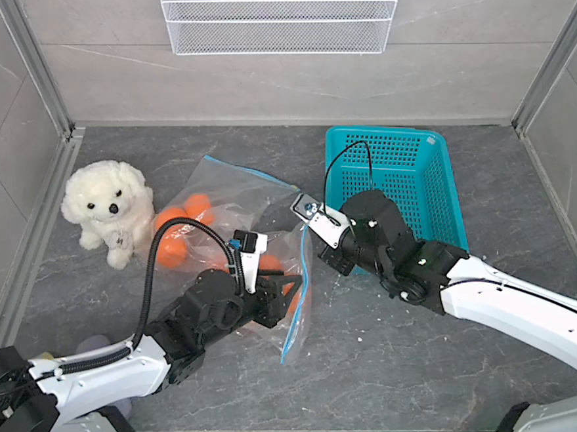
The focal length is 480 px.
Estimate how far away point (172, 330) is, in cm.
66.2
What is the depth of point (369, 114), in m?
1.247
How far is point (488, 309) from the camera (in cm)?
53.0
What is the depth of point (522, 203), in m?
1.080
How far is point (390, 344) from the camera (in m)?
0.875
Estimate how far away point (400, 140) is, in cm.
108.7
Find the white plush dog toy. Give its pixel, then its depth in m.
(111, 202), 0.861 m
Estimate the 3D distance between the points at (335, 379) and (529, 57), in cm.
84.1
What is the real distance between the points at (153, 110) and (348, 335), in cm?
73.0
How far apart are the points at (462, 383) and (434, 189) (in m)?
0.383
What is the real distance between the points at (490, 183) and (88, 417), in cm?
94.0
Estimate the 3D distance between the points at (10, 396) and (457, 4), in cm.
102.1
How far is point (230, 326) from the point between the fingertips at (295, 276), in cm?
16.1
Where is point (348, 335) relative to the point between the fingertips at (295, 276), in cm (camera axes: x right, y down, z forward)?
10.3, 12.6, 7.5
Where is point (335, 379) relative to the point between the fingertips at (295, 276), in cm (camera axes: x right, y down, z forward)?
7.0, 18.5, 2.3
